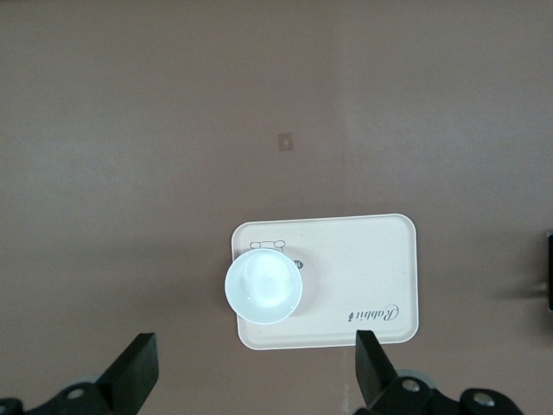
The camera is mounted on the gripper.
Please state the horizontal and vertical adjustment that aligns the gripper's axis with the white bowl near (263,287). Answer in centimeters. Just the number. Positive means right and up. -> [-1.6, -9.8]
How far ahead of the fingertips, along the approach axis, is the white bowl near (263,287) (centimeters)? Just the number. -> 38.3
